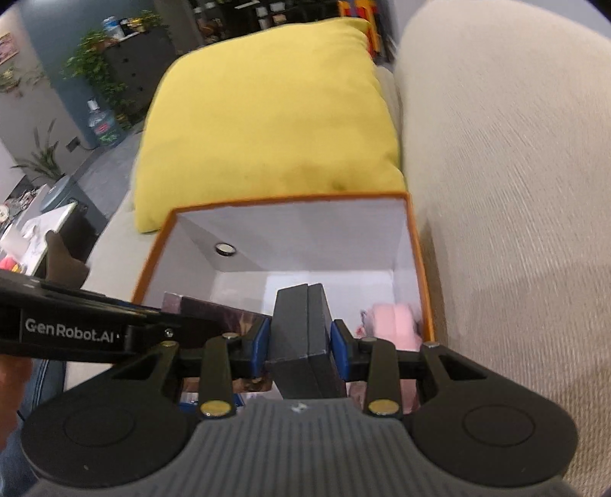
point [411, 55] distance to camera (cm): 30.5
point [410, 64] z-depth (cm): 30.8
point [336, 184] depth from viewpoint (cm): 29.7
